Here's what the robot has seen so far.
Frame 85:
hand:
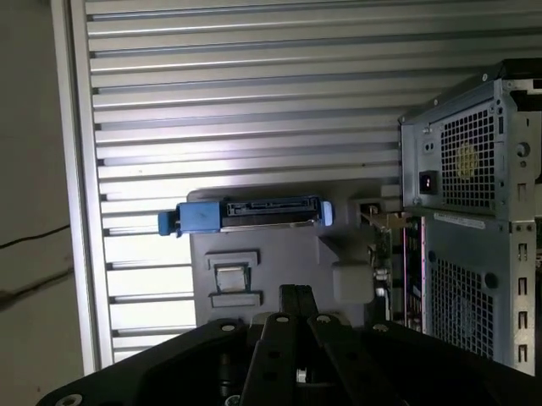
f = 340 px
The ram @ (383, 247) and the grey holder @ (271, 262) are 4.9 in apart.
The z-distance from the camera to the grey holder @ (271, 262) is 14.7 in.
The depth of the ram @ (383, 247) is 12.2 in.
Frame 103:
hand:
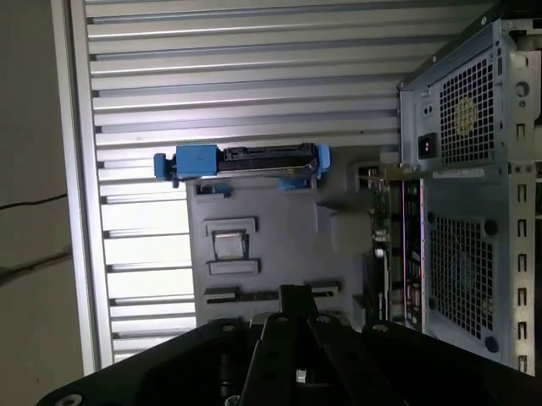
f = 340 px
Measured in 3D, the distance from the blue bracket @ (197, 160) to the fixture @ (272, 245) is 7.0 in.
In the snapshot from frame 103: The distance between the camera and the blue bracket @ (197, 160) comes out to 8.5 in.
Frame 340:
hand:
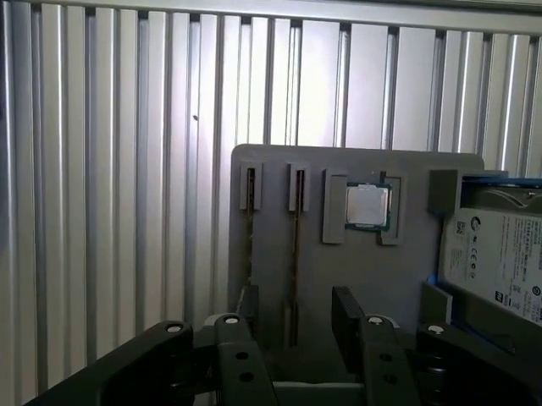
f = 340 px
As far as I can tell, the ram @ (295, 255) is 10.5 in from the camera.
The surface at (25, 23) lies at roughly 10.0 in from the camera.
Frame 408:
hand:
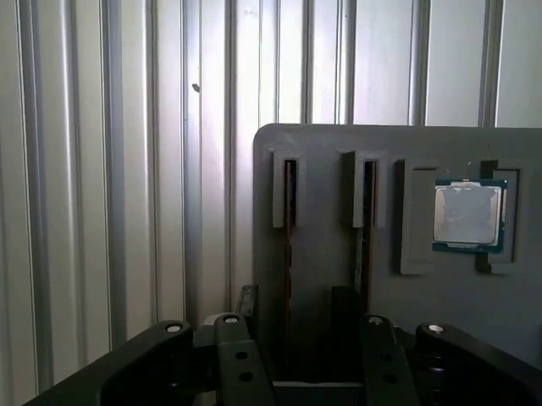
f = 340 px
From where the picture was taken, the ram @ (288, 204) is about 5.9 in away.
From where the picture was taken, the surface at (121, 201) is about 6.9 in away.
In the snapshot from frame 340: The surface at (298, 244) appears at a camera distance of 10.4 in.
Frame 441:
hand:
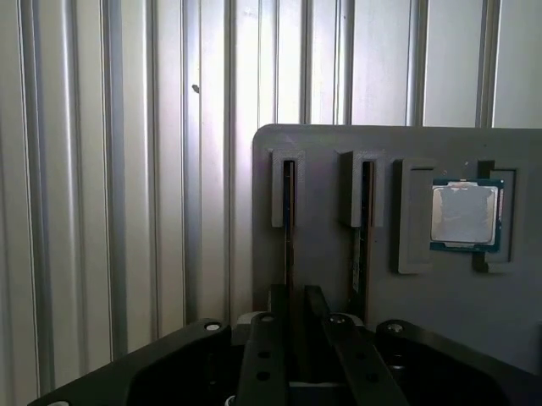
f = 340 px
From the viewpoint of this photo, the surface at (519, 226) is 6.6 in away.
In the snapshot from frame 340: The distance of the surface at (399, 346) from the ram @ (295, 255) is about 6.8 in.
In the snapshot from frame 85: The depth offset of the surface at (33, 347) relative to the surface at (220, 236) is 33.3 in.
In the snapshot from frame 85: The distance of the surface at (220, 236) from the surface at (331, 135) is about 6.6 in.
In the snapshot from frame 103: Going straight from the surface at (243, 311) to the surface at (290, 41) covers 12.0 in.
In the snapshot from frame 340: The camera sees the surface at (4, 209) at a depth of 10.5 in.
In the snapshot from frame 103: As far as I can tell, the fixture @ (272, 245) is 14.6 in from the camera.
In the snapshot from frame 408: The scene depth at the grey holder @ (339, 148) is 6.6 in.
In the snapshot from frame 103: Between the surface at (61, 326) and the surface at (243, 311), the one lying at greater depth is the surface at (61, 326).
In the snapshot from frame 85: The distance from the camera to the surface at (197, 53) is 14.5 in.
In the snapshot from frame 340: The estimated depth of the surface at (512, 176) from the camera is 11.1 in.
